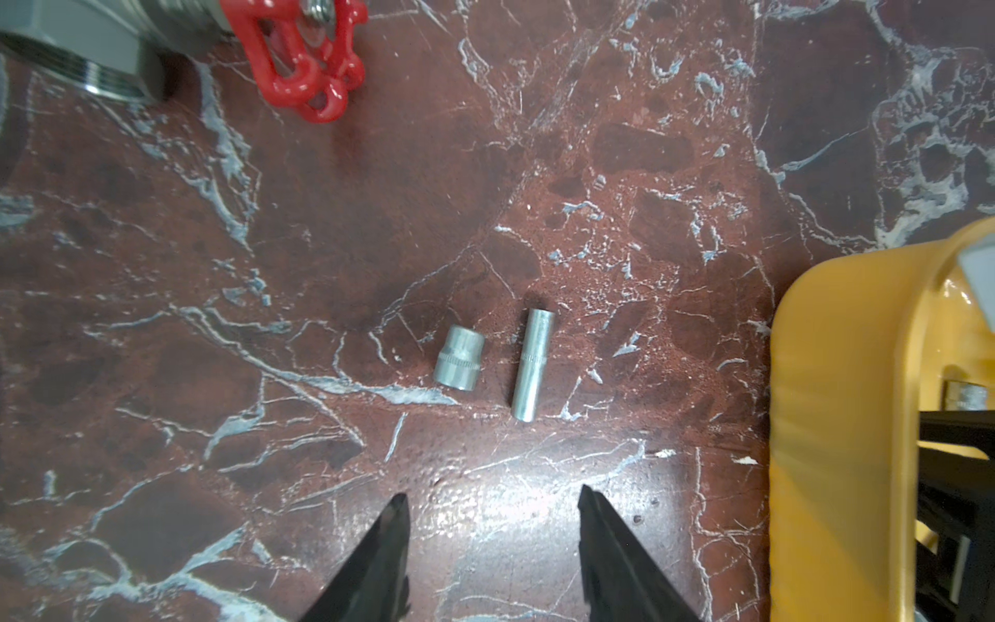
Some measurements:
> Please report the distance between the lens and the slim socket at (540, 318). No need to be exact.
6 in
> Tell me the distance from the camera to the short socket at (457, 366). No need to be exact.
6 in
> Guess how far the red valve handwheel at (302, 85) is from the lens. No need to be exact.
4 in
